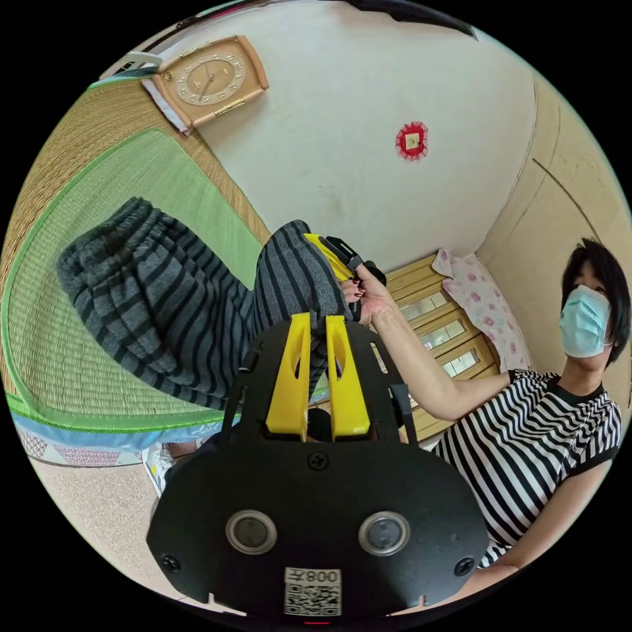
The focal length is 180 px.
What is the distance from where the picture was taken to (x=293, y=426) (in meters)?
0.062

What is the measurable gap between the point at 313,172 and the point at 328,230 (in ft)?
1.512

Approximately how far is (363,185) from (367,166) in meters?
0.134

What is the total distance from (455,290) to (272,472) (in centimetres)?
221.8

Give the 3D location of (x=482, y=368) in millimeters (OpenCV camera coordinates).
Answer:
(1671, 479, 1429)

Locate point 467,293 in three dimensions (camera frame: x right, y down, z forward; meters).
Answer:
(1.569, -0.303, 1.581)

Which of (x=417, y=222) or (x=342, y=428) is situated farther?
(x=417, y=222)

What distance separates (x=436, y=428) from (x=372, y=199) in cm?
212.7

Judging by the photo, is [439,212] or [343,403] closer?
[343,403]

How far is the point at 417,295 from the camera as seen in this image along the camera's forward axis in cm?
181.7

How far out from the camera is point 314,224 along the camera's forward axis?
1156 mm

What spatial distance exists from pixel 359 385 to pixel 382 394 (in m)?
0.011

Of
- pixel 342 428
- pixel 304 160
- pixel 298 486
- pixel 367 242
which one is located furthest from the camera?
pixel 367 242

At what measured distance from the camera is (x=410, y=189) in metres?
1.037

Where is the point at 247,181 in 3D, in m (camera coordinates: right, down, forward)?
(-0.375, -0.722, 0.740)

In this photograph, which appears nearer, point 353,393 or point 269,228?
point 353,393

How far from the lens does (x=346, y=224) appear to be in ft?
4.024

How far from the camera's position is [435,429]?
4.844 ft

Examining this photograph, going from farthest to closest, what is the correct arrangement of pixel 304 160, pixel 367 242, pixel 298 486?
pixel 367 242
pixel 304 160
pixel 298 486

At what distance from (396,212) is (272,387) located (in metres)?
1.568

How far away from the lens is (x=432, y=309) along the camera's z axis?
1743 mm

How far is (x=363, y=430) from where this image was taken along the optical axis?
0.062m

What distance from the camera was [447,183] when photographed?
996mm
